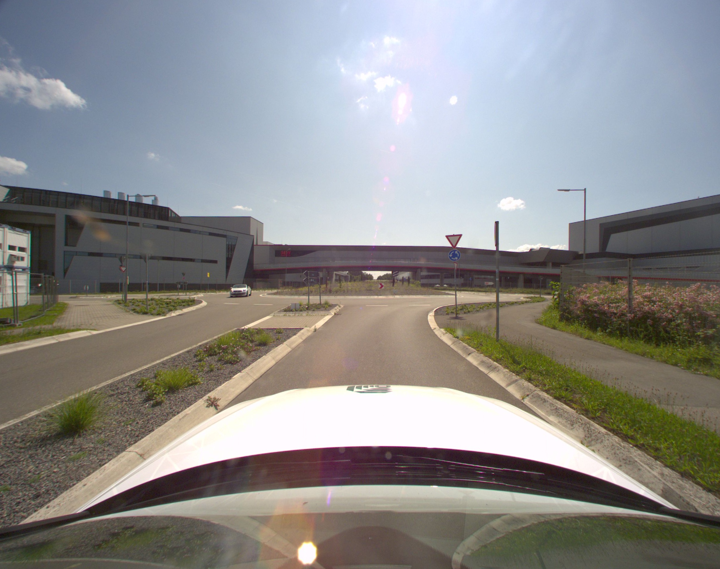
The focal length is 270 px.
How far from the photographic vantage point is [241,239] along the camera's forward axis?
6678cm

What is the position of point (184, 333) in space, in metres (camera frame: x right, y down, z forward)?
(-5.73, 1.58, 8.54)

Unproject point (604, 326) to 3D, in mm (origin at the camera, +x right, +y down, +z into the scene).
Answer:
(6968, 1261, 7854)

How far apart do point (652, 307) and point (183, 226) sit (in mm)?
68048

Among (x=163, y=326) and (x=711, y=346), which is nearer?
(x=711, y=346)

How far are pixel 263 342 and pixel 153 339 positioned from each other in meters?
3.66

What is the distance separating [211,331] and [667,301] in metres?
12.6

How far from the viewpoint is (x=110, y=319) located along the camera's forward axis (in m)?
11.2

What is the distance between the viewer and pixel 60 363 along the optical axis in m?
5.27

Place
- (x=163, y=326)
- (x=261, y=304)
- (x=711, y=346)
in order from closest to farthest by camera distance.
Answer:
(x=711, y=346) < (x=163, y=326) < (x=261, y=304)

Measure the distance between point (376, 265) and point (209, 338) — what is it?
209ft

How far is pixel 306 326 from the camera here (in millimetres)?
8708

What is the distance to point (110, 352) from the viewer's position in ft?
20.3

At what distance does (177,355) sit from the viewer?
17.8 feet

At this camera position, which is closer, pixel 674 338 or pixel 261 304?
pixel 674 338

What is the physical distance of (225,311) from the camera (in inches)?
586

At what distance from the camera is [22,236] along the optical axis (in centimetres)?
1941

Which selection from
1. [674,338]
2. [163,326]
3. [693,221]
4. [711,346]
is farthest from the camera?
[693,221]

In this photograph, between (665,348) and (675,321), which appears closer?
(665,348)

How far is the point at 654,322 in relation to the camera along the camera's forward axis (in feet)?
21.3

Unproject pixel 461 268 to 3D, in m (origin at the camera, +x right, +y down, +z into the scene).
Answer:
(24.23, -3.65, 67.76)

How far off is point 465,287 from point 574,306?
5012 centimetres

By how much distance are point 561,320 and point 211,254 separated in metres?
66.2
